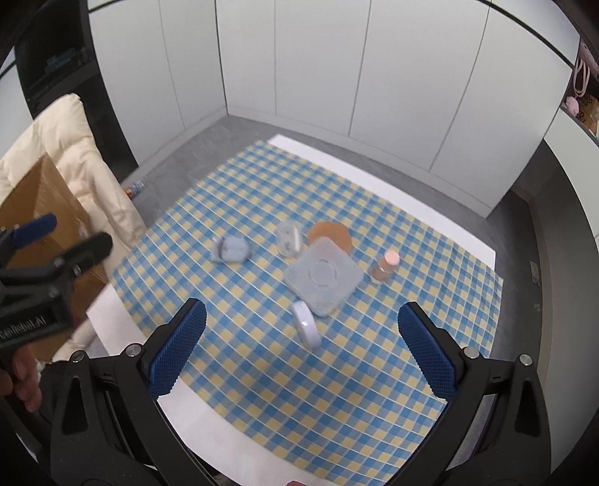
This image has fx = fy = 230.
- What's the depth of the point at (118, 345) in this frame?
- I'd say 0.231 m.
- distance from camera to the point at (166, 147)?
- Approximately 1.140 m.
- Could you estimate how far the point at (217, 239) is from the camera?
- Estimated at 0.321 m.
